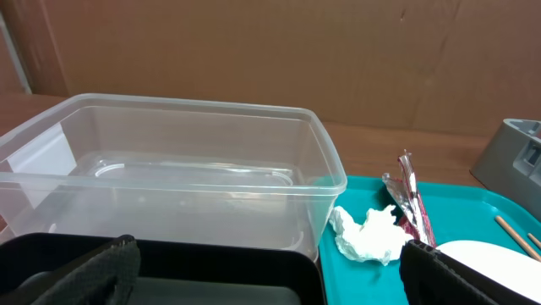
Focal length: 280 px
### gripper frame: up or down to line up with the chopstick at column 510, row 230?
Down.

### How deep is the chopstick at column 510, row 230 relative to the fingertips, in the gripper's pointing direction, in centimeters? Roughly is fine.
Approximately 20 cm.

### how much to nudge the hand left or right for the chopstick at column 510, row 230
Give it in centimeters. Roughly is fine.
31 cm to the right.

